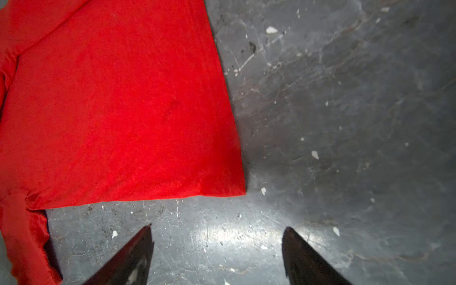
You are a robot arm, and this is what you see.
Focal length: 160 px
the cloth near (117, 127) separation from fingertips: 187 millimeters
